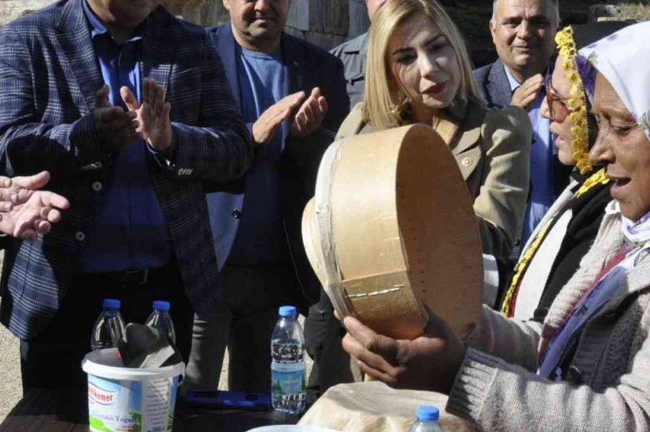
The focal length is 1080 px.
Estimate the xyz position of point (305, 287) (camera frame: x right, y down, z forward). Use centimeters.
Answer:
(-7, 26, 396)

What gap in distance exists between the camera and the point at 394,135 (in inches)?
69.1

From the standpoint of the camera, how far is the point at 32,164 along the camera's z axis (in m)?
3.13

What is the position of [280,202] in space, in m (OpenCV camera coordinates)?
(-0.17, -0.05, 4.03)

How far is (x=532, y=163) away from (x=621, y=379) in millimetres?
2795

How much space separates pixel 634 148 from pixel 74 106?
1.89m

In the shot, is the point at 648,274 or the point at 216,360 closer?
the point at 648,274

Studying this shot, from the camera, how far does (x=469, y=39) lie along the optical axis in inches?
644

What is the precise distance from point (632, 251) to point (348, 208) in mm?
624

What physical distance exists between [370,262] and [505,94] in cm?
335

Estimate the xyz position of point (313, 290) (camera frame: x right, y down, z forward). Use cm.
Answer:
(-4, 27, 398)

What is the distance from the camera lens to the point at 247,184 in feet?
13.2

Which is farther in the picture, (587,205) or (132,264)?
(132,264)

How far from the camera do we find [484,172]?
139 inches

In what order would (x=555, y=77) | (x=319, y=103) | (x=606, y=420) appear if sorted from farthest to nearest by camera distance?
(x=319, y=103) > (x=555, y=77) > (x=606, y=420)

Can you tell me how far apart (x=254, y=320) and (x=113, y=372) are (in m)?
1.54

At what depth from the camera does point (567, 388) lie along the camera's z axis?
5.68 ft

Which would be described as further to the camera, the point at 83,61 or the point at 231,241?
the point at 231,241

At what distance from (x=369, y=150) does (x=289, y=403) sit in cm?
117

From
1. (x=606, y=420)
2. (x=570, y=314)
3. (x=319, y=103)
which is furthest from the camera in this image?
(x=319, y=103)

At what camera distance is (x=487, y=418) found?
1.71 meters

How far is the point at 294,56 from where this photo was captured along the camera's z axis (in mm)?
4407

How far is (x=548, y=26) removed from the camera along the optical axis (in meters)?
4.98
